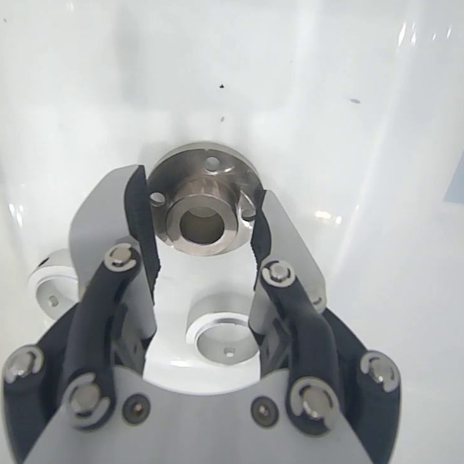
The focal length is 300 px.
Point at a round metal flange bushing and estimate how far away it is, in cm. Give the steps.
Position in the image: (202, 188)
Opposite edges: (199, 143), (213, 255)
Span in the image = √((213 - 199)² + (255 - 143)²) = 113 px
Actual span ≈ 4.8 cm
Distance = focal length · actual span / span in the image = 300 · 4.8 / 113 = 12.7 cm
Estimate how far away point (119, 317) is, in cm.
7.9
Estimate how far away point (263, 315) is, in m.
0.086
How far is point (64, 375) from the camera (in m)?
0.066
